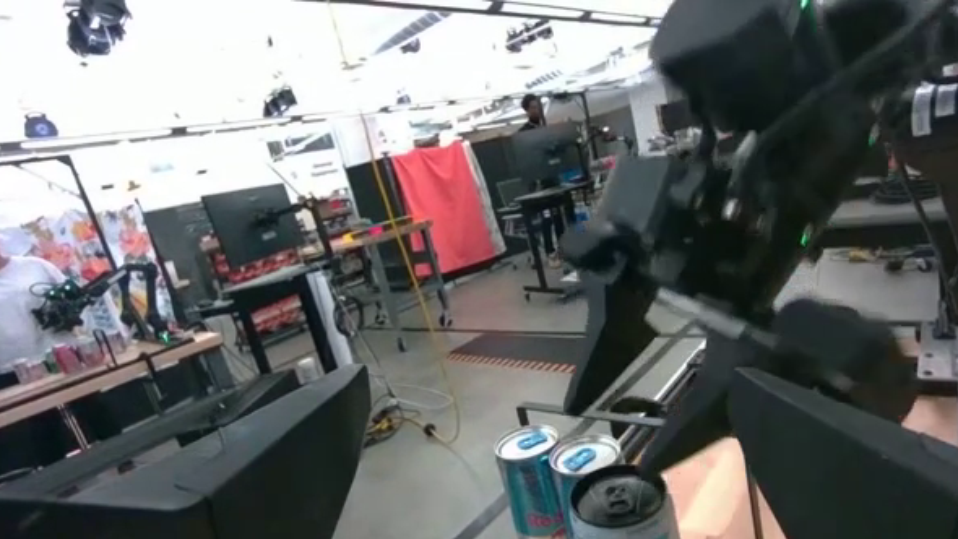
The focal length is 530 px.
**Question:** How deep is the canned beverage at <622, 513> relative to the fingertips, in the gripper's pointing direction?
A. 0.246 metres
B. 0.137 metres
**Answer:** B

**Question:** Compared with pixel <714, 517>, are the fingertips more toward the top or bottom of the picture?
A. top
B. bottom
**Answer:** A

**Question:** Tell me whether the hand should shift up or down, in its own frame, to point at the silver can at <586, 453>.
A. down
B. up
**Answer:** A

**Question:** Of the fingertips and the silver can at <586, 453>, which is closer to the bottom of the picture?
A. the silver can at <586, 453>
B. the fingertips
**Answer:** A

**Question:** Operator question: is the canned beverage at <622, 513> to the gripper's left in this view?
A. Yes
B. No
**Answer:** B

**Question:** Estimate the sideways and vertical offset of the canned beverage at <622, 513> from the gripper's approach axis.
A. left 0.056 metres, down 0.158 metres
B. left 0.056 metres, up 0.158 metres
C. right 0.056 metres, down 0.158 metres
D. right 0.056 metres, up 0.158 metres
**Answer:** C

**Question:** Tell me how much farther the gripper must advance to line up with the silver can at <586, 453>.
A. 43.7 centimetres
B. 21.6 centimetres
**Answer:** B

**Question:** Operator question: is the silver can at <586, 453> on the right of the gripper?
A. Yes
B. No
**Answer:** A

